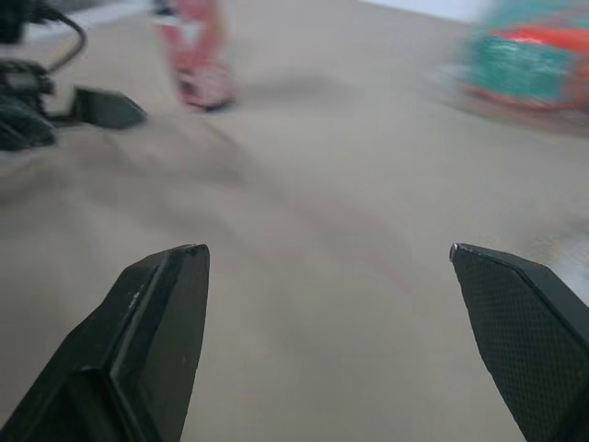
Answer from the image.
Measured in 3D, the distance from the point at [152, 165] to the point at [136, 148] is 0.036 m.
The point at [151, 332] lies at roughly 0.060 m from the camera.
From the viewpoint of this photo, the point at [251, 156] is 0.332 m away.
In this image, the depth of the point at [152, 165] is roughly 0.329 m.
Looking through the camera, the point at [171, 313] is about 0.068 m away.
